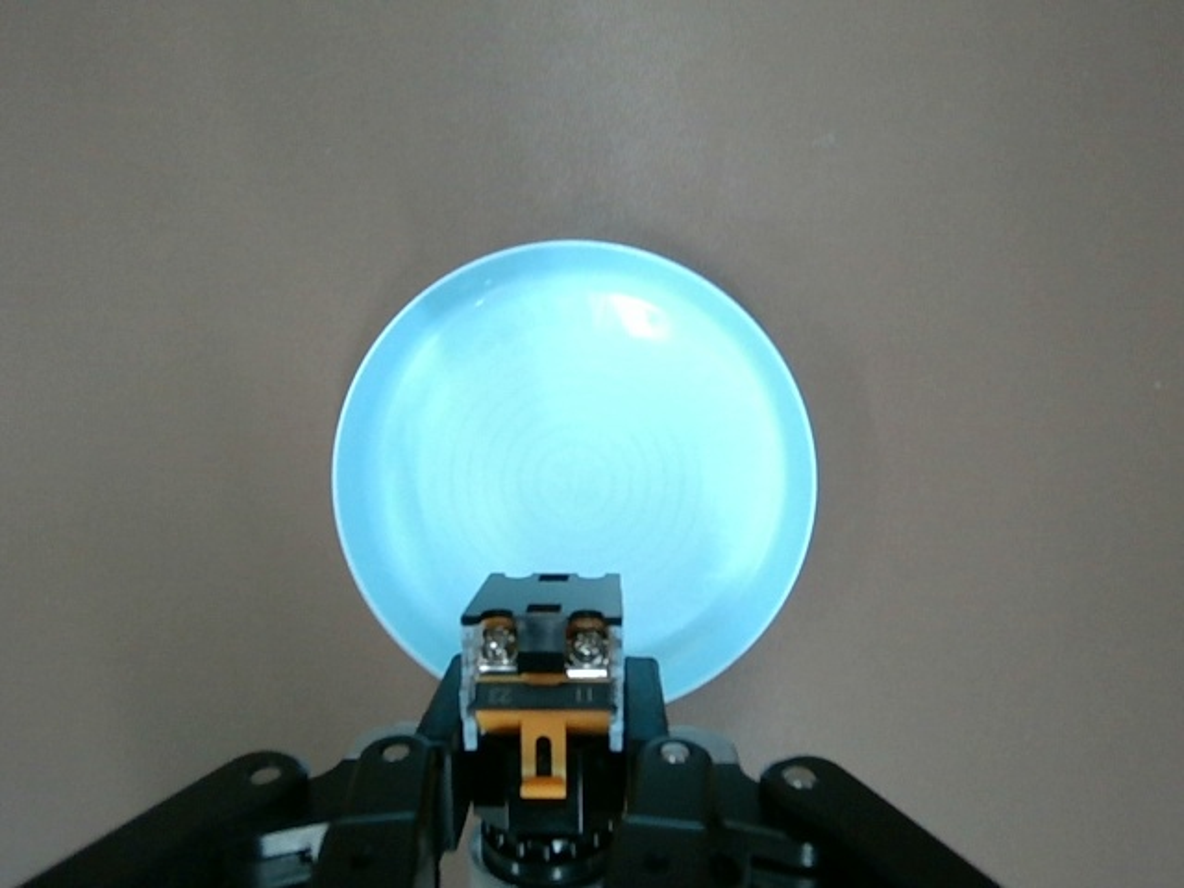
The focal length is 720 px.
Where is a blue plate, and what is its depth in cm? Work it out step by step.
Position in the image: (568, 407)
Endpoints: (337, 439), (814, 489)
Apparent size = √((814 − 337)² + (489 − 439)²) = 480 px
Actual size ≈ 18.4 cm
Distance from the camera = focal length × actual size / apparent size = 720 × 18.4 / 480 = 27.6 cm
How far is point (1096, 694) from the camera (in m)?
0.300
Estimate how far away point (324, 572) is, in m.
0.301
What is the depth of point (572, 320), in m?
0.282
